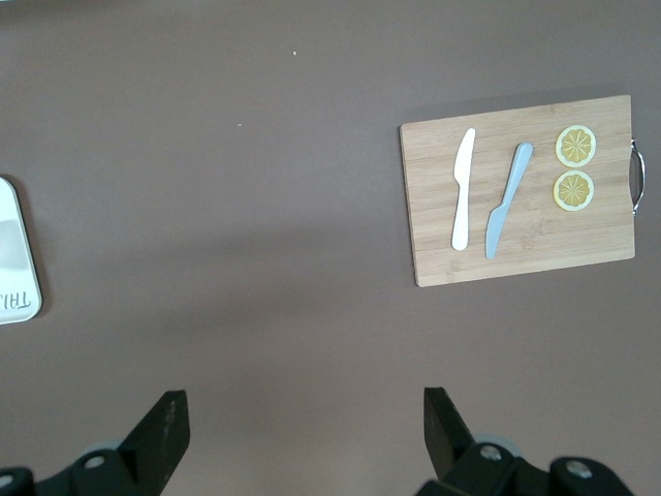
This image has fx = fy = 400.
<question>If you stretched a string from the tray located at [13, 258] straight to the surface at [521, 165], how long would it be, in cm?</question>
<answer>76.0 centimetres</answer>
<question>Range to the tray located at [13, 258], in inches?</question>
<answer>23.4 inches</answer>
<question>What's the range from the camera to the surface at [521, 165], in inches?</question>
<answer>22.4 inches</answer>
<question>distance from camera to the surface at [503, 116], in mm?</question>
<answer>561 millimetres</answer>
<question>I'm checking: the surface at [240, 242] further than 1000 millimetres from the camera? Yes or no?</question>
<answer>No</answer>
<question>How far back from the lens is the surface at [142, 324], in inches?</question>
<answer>24.1 inches</answer>
